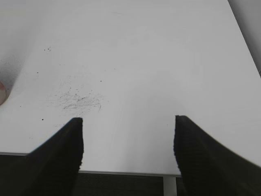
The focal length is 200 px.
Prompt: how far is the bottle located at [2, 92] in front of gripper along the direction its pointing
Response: around 262 millimeters

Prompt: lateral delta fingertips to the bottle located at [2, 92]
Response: 242 millimeters to the left

